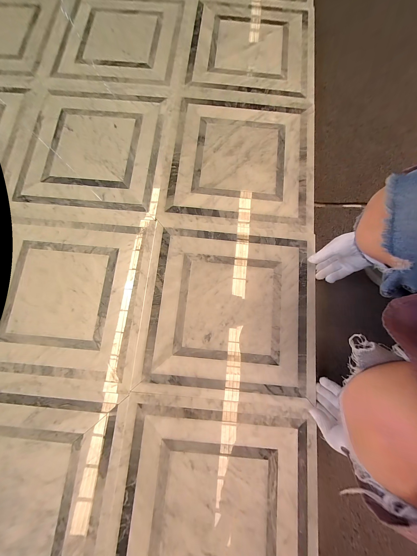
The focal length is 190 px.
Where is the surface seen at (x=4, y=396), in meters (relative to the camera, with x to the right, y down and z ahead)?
(-0.438, 0.254, 0.404)

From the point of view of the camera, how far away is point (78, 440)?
0.39m

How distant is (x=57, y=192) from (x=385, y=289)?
2.320 ft

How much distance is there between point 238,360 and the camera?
41.9cm

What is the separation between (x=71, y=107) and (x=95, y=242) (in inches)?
17.36

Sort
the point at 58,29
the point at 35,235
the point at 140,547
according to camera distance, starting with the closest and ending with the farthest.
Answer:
the point at 140,547, the point at 35,235, the point at 58,29

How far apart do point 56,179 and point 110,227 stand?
0.21 metres

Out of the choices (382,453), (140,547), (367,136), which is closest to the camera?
(382,453)

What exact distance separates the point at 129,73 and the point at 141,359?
2.681ft

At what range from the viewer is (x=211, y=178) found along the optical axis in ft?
1.64

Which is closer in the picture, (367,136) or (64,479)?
(64,479)

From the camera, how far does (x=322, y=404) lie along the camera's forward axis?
1.325 feet

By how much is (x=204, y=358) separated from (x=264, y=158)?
0.54 m

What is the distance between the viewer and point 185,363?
0.42m

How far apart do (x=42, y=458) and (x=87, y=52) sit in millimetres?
1088

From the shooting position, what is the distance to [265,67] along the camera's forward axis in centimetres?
55.9

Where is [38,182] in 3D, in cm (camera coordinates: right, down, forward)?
(-45.8, -25.6, 50.7)

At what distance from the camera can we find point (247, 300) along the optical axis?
0.44 m

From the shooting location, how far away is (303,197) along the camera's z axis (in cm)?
48.8

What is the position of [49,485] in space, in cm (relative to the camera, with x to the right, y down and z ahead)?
(-31.4, 40.9, 37.2)

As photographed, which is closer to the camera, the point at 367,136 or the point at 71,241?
the point at 71,241

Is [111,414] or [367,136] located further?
[367,136]

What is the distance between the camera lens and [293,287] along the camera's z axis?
0.45 metres
